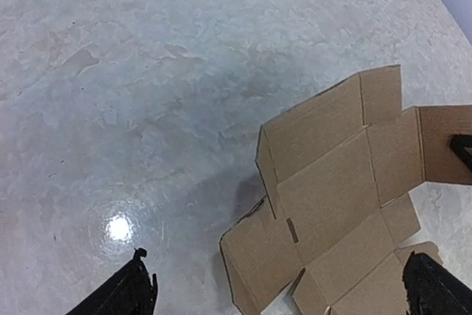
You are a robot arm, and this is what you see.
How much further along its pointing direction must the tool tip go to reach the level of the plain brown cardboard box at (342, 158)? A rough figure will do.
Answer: 7 inches along the approach axis.
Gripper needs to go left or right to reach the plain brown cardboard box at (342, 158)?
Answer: Hmm, right.
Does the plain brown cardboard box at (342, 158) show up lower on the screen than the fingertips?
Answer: No.
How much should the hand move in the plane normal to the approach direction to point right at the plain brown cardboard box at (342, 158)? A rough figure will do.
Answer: Move the gripper 2 inches right and 3 inches down.
